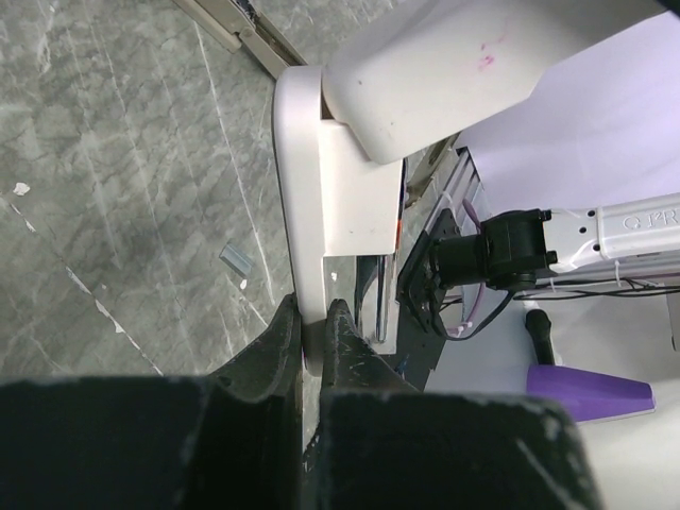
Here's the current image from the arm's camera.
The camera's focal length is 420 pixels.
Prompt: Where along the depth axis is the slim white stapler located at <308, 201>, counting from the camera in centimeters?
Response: Roughly 9 centimetres

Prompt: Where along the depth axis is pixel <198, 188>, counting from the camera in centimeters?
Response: Roughly 28 centimetres

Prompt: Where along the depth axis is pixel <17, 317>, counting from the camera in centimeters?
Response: Roughly 19 centimetres

